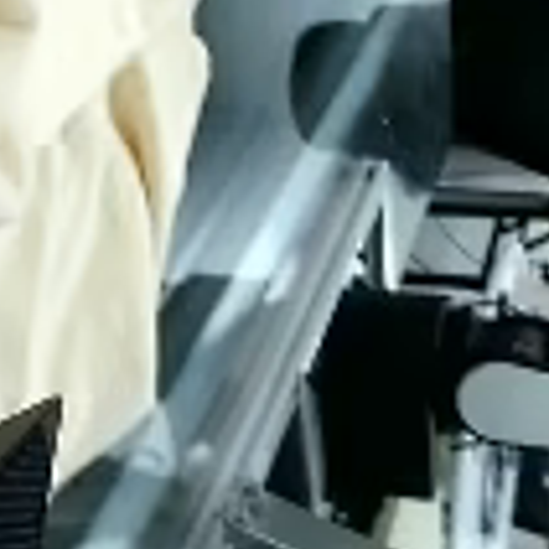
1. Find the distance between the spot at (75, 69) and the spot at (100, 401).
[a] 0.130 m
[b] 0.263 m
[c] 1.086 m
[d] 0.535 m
a
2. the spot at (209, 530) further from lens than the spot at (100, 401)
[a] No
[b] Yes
b
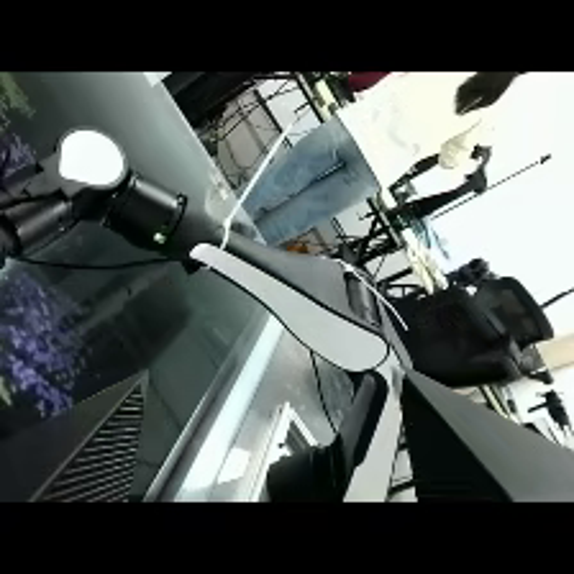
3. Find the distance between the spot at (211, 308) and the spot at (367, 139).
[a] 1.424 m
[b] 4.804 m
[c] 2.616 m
a
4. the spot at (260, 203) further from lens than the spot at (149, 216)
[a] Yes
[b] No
a
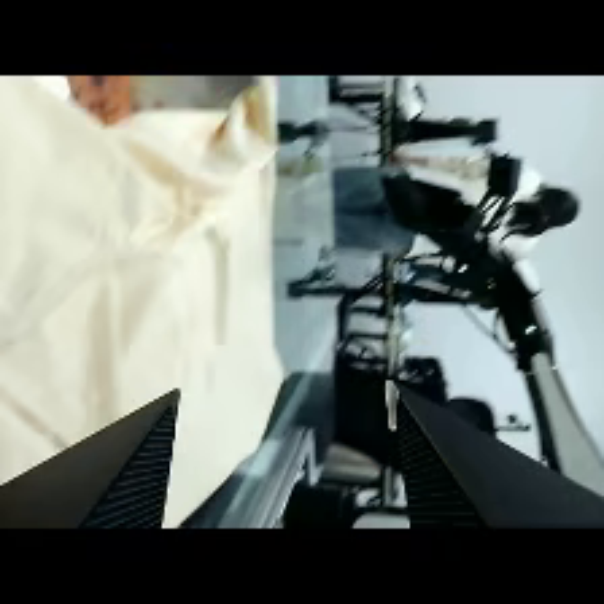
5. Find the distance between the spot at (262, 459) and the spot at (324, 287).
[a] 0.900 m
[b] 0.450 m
b
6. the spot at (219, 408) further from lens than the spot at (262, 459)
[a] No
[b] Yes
a
